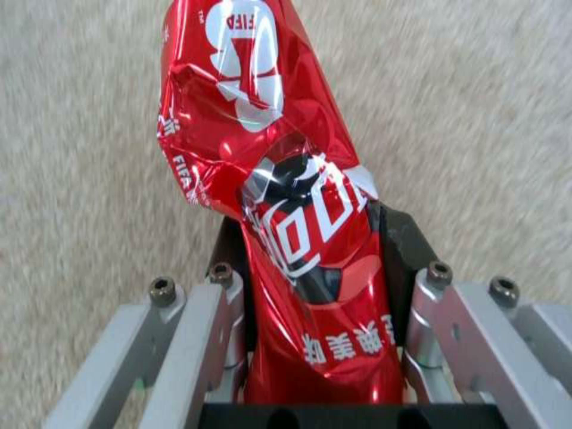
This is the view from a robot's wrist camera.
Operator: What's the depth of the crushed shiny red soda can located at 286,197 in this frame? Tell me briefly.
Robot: It's 9.3 centimeters away.
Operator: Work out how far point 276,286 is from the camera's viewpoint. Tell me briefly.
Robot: Its depth is about 9.6 centimeters.
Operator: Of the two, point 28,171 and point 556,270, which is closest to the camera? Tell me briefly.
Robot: Point 556,270, I think.
